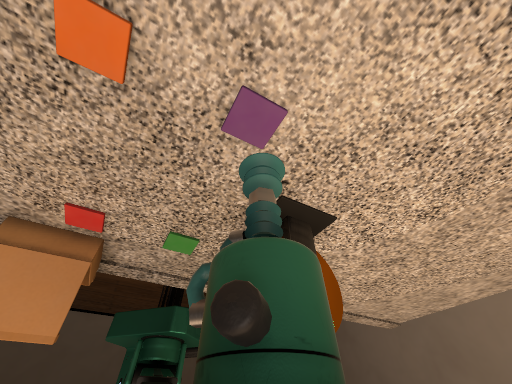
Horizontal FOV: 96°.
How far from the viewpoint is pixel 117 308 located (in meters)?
3.501

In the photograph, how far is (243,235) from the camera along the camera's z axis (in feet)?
0.332

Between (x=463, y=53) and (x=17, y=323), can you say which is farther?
(x=17, y=323)

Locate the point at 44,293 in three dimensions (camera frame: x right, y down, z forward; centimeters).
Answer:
(-40.4, 19.4, 44.1)

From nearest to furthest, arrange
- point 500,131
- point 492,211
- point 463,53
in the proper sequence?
point 463,53 → point 500,131 → point 492,211

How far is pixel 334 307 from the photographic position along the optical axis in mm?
404

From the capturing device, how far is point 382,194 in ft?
1.430

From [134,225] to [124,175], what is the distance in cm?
14.8

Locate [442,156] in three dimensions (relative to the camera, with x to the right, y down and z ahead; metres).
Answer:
(0.302, -0.058, 0.374)

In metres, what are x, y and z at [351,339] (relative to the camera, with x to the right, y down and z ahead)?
(1.085, 1.676, 2.621)

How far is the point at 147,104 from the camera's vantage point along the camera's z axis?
0.310 metres

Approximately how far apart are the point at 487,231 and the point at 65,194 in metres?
0.891

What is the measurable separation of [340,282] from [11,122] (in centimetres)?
81.4

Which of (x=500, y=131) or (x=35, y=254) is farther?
(x=35, y=254)

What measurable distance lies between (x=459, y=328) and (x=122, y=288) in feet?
11.607

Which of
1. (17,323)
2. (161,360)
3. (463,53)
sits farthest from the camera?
(161,360)

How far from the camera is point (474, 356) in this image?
1712 millimetres

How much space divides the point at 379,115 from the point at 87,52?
14.60 inches

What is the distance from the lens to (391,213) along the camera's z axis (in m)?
0.476

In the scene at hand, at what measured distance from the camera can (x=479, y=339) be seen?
67.67 inches

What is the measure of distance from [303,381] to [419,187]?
477mm

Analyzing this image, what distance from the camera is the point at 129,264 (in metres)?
0.625

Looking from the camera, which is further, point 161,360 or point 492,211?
point 161,360
